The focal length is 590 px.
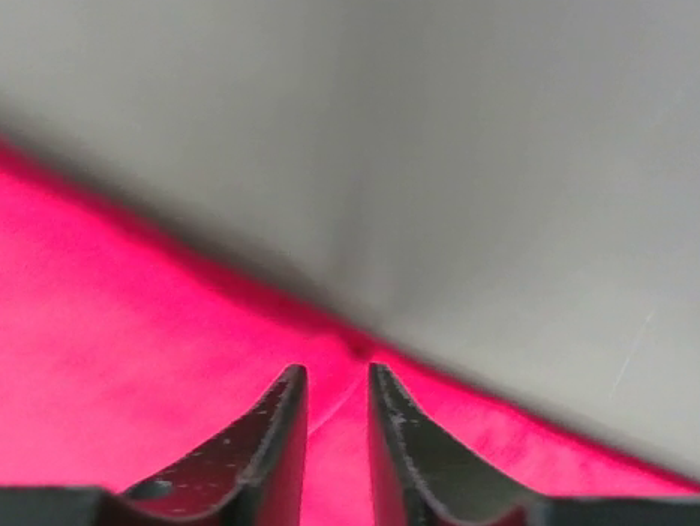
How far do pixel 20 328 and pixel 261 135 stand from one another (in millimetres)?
117

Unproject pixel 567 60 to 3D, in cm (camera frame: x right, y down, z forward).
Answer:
(4.1, -3.8, 11.3)

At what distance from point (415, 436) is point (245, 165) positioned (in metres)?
0.079

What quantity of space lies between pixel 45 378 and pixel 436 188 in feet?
0.520

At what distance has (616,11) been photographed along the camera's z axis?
107 millimetres

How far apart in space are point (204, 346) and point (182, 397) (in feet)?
0.091

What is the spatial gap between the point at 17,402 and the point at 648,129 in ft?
0.744

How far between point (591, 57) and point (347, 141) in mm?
52

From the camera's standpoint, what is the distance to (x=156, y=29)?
13.0 centimetres

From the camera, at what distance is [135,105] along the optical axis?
0.141 m

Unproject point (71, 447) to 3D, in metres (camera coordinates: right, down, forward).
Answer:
(-0.111, 0.073, 0.228)

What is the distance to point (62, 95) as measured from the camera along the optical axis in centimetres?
14.4

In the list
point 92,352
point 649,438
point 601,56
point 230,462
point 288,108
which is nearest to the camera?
point 230,462

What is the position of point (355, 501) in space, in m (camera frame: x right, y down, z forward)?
(0.002, 0.084, 0.202)

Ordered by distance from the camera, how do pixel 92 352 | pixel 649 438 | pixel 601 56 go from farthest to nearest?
1. pixel 92 352
2. pixel 649 438
3. pixel 601 56

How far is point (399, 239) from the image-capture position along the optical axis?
143mm

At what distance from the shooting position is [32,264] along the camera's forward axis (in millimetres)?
174

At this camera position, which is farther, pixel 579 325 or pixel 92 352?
pixel 92 352

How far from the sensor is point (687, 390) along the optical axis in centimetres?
14.5

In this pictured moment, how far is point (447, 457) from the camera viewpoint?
0.087m

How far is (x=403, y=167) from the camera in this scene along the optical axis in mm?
133

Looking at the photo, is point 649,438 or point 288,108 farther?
point 649,438
